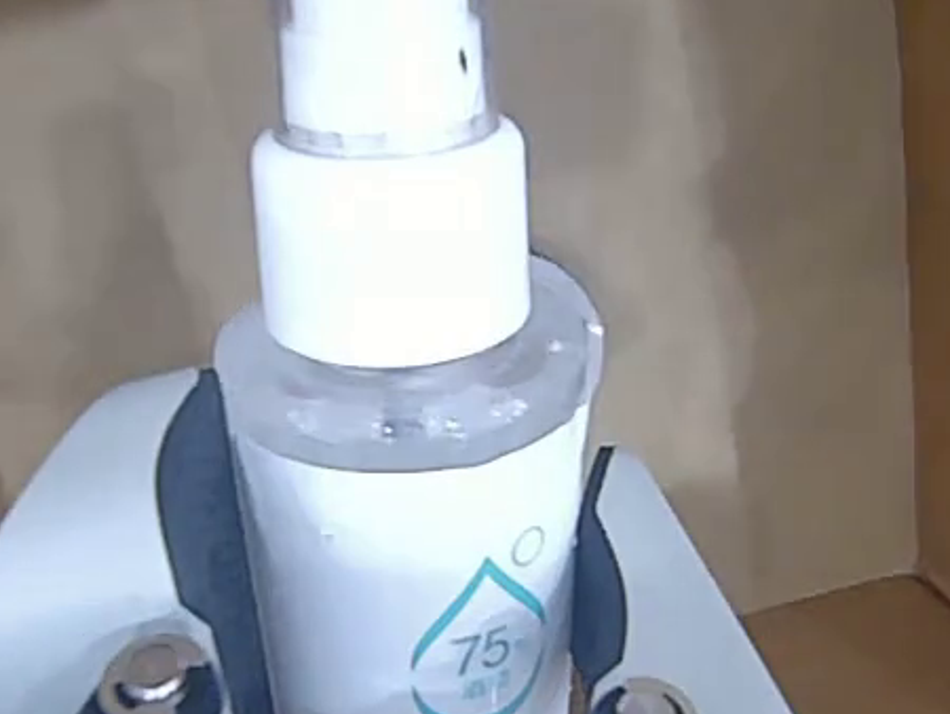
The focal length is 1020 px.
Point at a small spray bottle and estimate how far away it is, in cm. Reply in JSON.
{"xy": [414, 370], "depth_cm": 10.4}
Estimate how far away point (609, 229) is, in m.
0.269
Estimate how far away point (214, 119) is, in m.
0.248
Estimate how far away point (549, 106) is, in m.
0.255
